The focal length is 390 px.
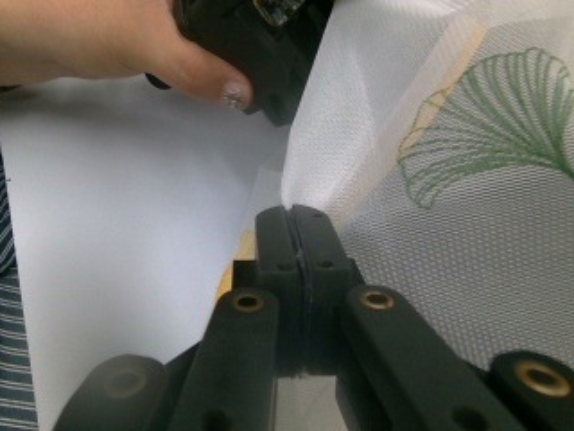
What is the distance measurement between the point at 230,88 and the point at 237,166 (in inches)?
3.20

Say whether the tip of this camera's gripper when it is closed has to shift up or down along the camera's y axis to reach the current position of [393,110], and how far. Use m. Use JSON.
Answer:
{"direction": "up", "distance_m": 0.040}

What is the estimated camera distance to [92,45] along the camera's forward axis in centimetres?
17.6

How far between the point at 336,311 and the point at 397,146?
0.07 meters

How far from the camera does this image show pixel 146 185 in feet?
0.77

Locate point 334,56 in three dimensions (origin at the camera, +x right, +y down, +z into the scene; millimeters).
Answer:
(17, -57, 141)

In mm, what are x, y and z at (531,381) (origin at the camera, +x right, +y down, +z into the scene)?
(34, 23, 58)

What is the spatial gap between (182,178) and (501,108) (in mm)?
169

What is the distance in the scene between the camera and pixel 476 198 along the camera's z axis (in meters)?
0.14

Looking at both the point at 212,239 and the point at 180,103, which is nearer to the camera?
the point at 212,239

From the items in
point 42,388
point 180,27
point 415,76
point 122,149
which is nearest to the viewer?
point 415,76

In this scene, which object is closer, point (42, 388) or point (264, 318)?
point (264, 318)

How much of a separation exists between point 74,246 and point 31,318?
0.145 feet

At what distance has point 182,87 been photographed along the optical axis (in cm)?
16.6

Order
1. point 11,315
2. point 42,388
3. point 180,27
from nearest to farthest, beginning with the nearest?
point 180,27, point 42,388, point 11,315

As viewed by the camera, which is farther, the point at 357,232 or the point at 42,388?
the point at 42,388

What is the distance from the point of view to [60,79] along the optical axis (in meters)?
0.27

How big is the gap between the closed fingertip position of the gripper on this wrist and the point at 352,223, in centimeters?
2.9

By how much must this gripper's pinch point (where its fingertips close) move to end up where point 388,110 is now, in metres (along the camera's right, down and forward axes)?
(0.033, -0.040, 0.014)

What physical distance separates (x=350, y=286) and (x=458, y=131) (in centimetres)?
8.3

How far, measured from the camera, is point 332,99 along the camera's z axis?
13.6cm

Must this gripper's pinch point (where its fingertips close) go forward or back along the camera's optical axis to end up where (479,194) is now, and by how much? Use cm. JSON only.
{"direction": "forward", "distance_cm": 2.2}

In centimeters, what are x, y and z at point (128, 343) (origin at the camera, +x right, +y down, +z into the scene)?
(-8.3, 6.7, 19.6)

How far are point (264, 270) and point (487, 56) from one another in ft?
0.36

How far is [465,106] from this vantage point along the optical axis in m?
0.14

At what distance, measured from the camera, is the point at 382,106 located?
0.420ft

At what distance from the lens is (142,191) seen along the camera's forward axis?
0.23 m
